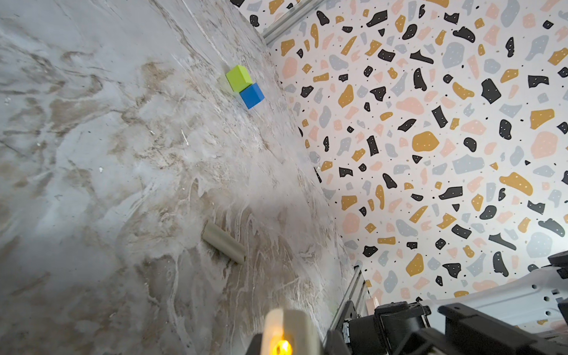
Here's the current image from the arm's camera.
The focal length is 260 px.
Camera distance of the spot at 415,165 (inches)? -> The depth of the spot at 415,165 is 28.1 in.
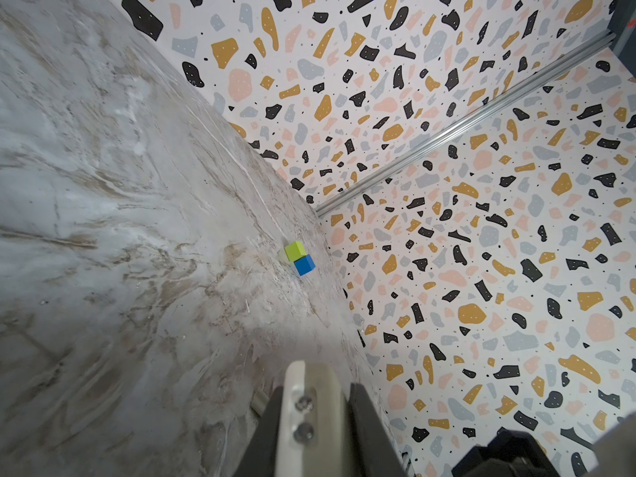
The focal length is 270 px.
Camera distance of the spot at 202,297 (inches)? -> The depth of the spot at 202,297 is 11.2 in.
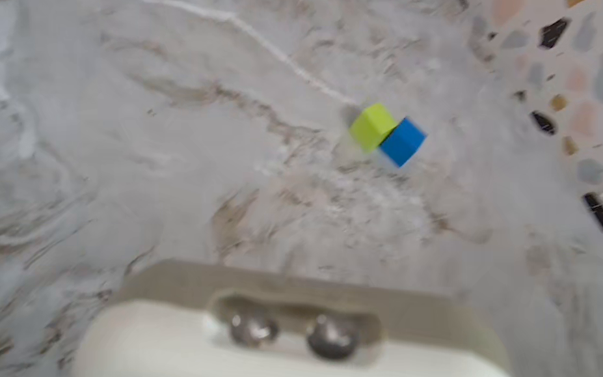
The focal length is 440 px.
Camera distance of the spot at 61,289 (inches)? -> The depth of the spot at 61,289 is 10.7 in.
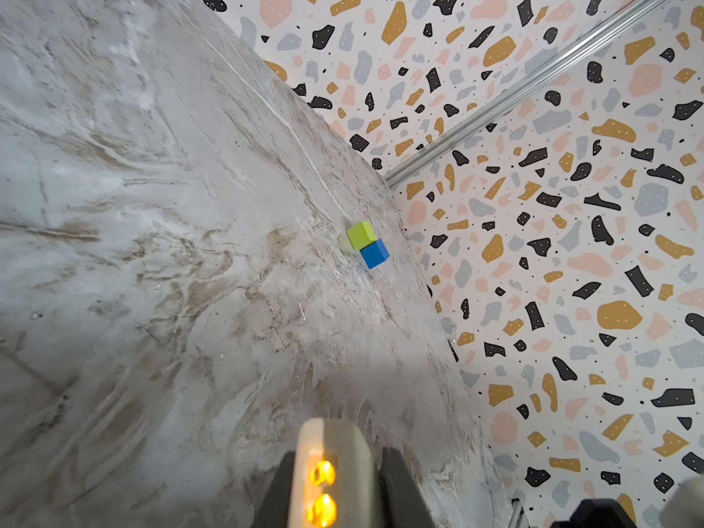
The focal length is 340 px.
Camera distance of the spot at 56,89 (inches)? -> The depth of the spot at 56,89 is 8.4 in.
